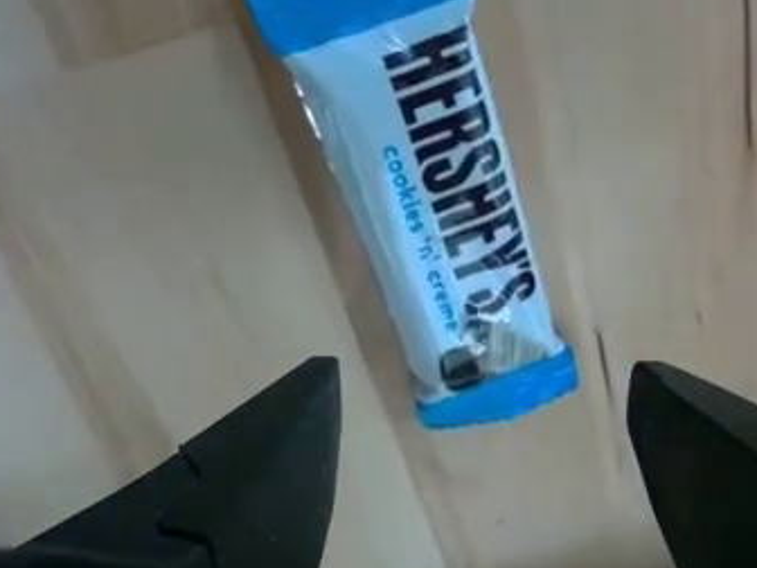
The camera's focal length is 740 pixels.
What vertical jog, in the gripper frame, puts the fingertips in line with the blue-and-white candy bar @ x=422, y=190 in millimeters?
up by 26 mm
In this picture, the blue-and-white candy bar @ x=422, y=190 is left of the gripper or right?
left
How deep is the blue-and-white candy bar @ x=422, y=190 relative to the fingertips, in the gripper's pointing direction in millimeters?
23 mm
